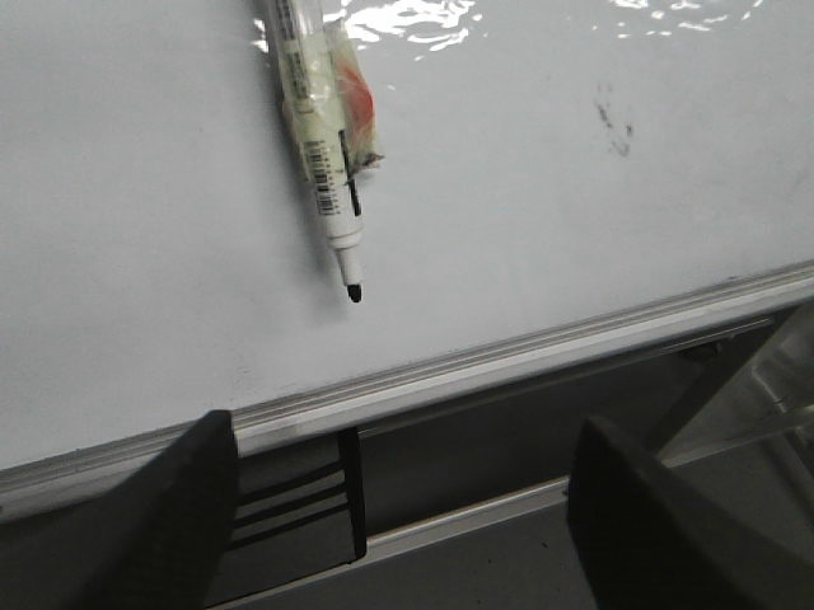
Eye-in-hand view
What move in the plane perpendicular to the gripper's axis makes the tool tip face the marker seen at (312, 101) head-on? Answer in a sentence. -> Aiming the tool tip at the marker without moving forward requires 0.026 meters to the left and 0.056 meters up.
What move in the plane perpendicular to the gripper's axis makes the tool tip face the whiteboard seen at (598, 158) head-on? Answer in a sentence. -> Aiming the tool tip at the whiteboard without moving forward requires 0.077 meters to the right and 0.030 meters up.
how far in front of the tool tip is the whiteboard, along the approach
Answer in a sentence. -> Only counting the approach direction, the whiteboard is forward of the fingertip plane by 0.148 meters.
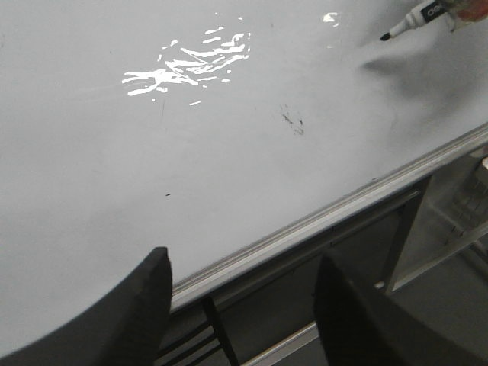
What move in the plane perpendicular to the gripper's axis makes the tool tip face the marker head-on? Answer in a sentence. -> Aiming the tool tip at the marker without moving forward requires 0.126 meters to the right and 0.081 meters up.
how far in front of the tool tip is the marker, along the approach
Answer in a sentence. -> Only counting the approach direction, the marker is forward of the fingertip plane by 0.180 meters.
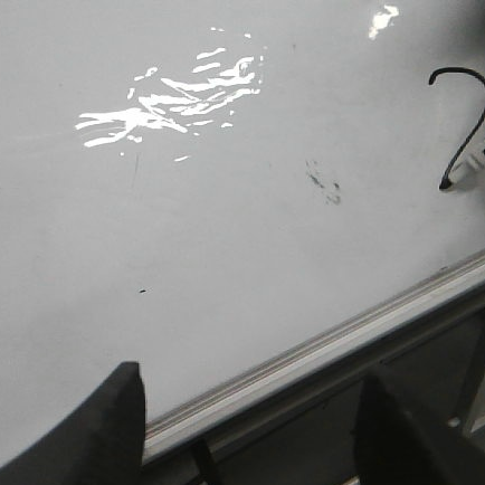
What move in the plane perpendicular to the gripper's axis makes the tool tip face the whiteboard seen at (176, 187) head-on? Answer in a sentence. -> Aiming the tool tip at the whiteboard without moving forward requires 0.035 meters to the left and 0.003 meters up.
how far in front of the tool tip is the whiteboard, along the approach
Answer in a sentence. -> Only counting the approach direction, the whiteboard is forward of the fingertip plane by 0.170 meters.
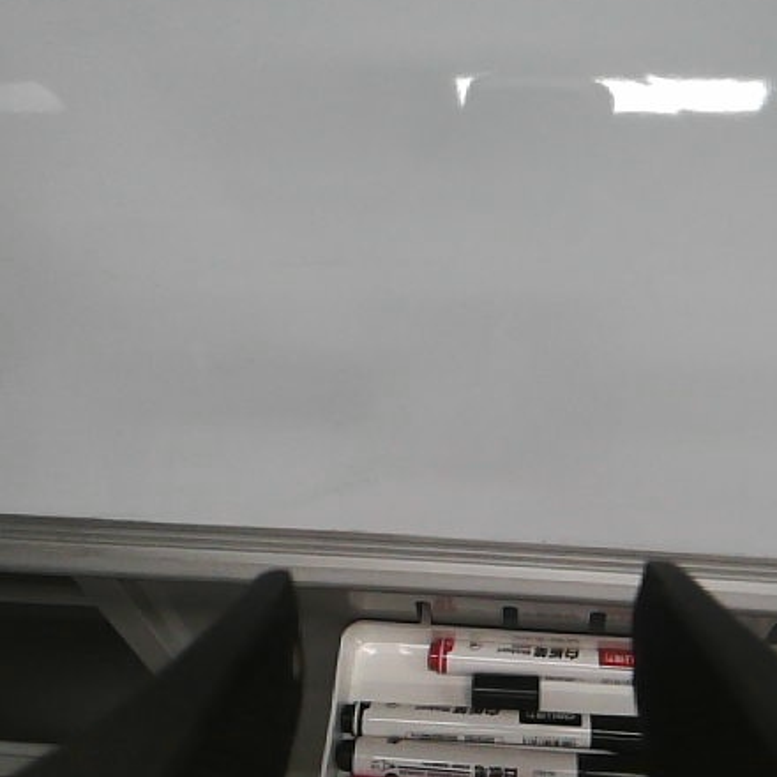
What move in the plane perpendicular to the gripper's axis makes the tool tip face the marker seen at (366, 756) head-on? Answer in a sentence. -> Aiming the tool tip at the marker seen at (366, 756) without moving forward requires 0.045 meters to the left and 0.214 meters down.
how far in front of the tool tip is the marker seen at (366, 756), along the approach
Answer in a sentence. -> Only counting the approach direction, the marker seen at (366, 756) is forward of the fingertip plane by 0.205 meters.
